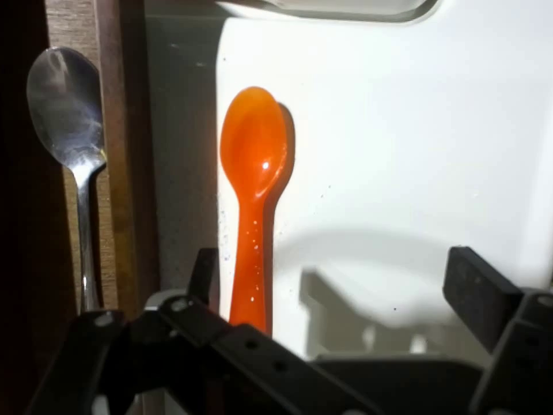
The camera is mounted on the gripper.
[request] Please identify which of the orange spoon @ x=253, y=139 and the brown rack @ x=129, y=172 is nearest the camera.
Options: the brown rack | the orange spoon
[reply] the brown rack
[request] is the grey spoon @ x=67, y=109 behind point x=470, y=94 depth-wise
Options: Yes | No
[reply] No
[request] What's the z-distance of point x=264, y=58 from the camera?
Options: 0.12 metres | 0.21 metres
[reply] 0.21 metres
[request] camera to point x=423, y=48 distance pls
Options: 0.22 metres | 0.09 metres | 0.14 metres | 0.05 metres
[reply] 0.22 metres
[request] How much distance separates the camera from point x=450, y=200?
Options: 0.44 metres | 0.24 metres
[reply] 0.24 metres
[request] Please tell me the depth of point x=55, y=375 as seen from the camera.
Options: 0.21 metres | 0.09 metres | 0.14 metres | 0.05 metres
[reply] 0.09 metres
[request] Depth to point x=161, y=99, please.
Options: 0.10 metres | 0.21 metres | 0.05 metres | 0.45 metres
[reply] 0.21 metres
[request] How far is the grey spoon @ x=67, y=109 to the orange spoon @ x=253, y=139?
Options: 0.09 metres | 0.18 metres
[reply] 0.09 metres
